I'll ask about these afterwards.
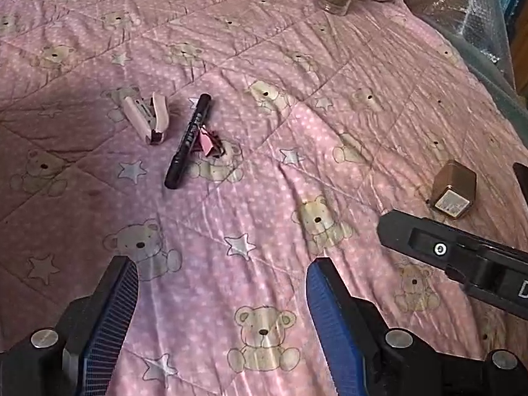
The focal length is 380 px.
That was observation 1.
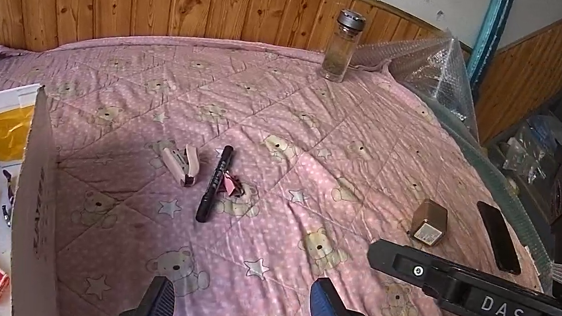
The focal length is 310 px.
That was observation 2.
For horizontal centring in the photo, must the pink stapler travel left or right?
right
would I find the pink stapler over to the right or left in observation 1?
left
